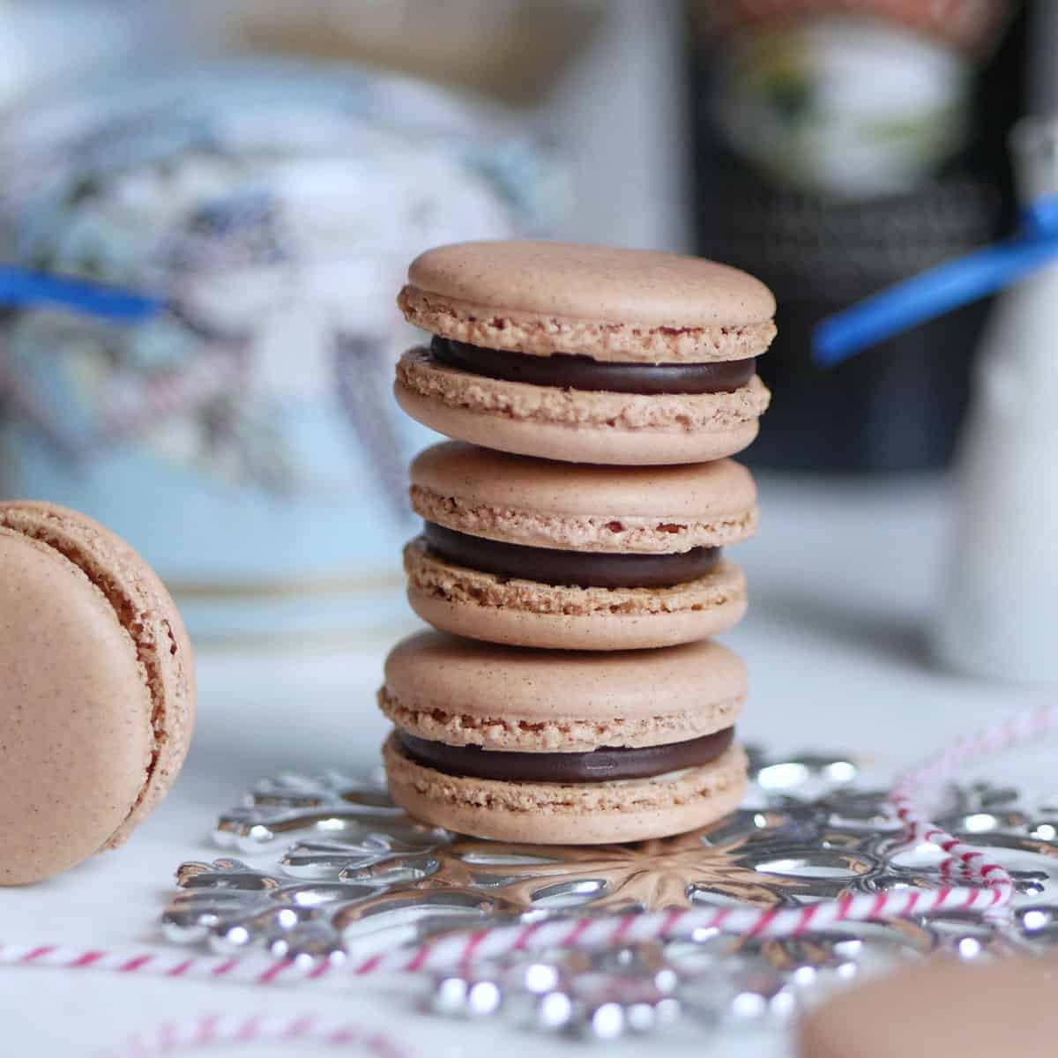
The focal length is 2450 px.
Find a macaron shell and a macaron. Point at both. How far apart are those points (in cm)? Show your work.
Macaron shell: at (588, 301), depth ~ 29.0 cm
Macaron: at (586, 353), depth ~ 29.1 cm
Difference in the image plane ~ 0.6 cm
Depth difference = 29.1 - 29.0 = 0.1 cm
Straight-line distance = sqrt(difference in the image plane**2 + depth difference**2) = sqrt(0.6**2 + 0.1**2) = 0.6 cm
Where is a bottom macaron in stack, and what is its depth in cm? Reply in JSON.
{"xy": [562, 740], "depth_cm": 30.1}
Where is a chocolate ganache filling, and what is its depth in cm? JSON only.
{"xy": [568, 763], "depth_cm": 30.4}
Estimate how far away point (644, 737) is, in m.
0.304
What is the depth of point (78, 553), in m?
0.300
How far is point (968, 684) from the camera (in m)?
0.399
